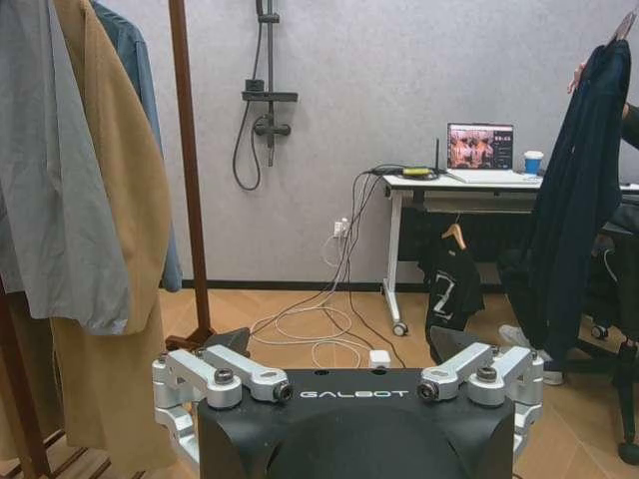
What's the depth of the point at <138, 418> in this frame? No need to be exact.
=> Approximately 3 feet.
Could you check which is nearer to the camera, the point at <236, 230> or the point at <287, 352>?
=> The point at <287, 352>.
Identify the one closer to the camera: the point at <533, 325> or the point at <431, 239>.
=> The point at <533, 325>.
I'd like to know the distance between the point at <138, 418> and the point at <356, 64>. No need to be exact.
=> Approximately 6 feet.
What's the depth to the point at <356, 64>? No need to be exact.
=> Approximately 7 feet.
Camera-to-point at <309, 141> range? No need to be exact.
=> Approximately 7 feet.
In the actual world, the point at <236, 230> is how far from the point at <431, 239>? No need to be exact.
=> Approximately 4 feet.
